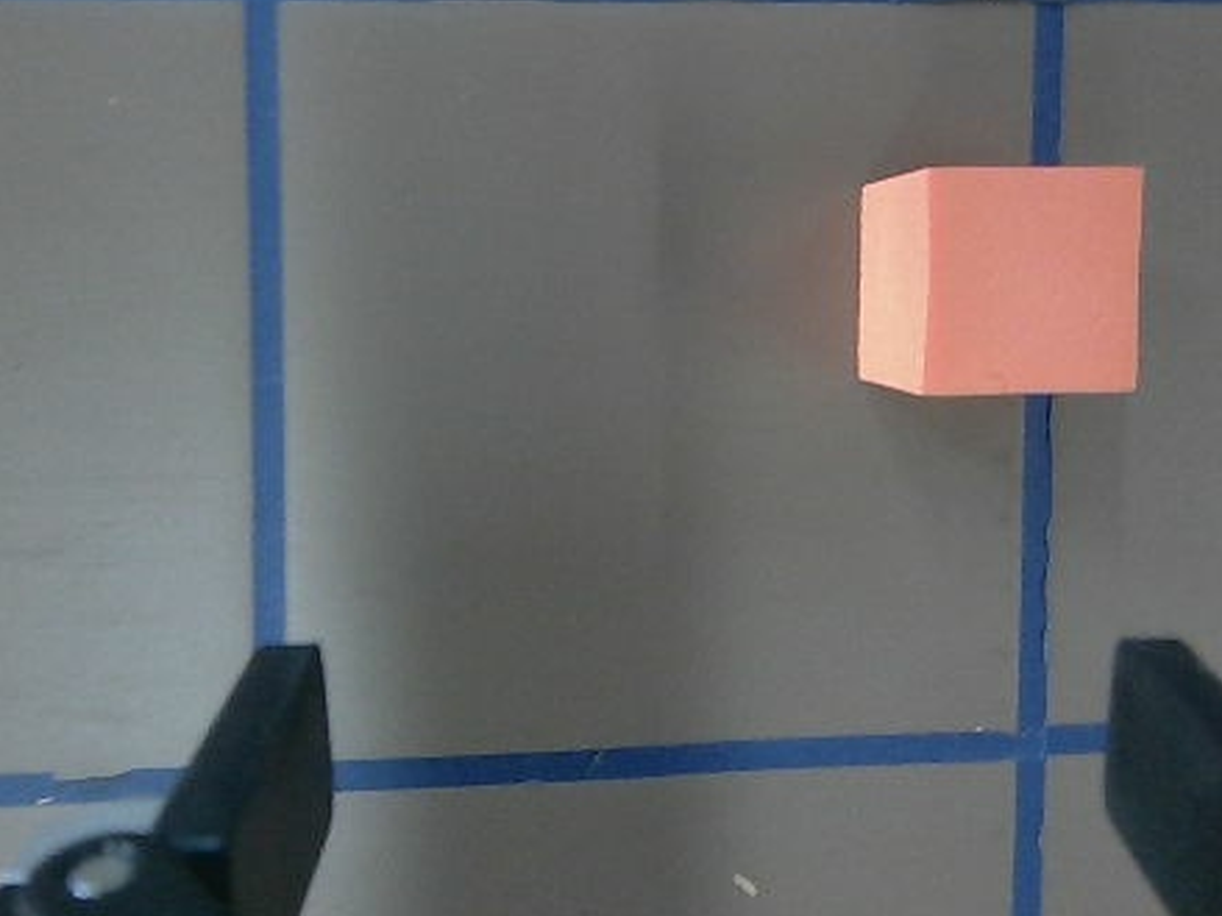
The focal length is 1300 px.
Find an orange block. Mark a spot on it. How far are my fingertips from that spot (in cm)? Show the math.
Where the fingertips would meet: at (715, 673), depth ≈ 15.9 cm
Orange block: at (997, 271), depth ≈ 34.8 cm
Forward = object depth - fingertip depth = 34.8 - 15.9 = 18.9 cm
Right of the fingertips ≈ 8.9 cm
Down from the fingertips ≈ -6.2 cm
Total distance = √(forward² + right² + down²) = √(18.9² + 8.9² + (-6.2)²) = 21.8 cm
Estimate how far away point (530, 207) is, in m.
0.397
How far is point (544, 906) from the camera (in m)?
0.410
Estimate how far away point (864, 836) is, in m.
0.418
